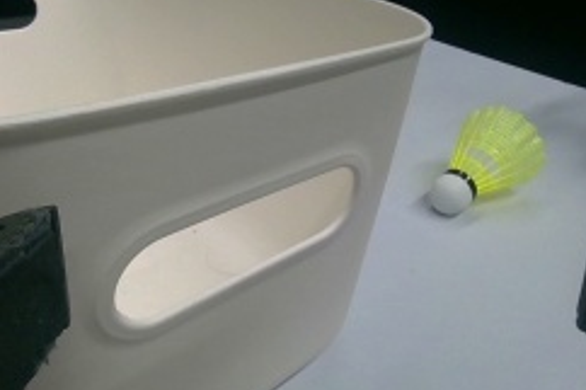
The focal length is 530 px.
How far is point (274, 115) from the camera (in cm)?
12.6
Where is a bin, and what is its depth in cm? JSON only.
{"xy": [85, 66], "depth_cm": 34.6}
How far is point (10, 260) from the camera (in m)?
0.07
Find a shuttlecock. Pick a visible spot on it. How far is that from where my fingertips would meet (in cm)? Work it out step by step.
Where the fingertips would meet: pixel (321, 226), depth ≈ 11.4 cm
Shuttlecock: pixel (500, 158), depth ≈ 35.5 cm
Ahead = object depth − fingertip depth = 35.5 − 11.4 = 24.1 cm
Right of the fingertips ≈ 14.2 cm
Down from the fingertips ≈ -3.0 cm
Total distance = √(ahead² + right² + down²) = √(24.1² + 14.2² + (-3.0)²) = 28.1 cm
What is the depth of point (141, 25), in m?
0.32
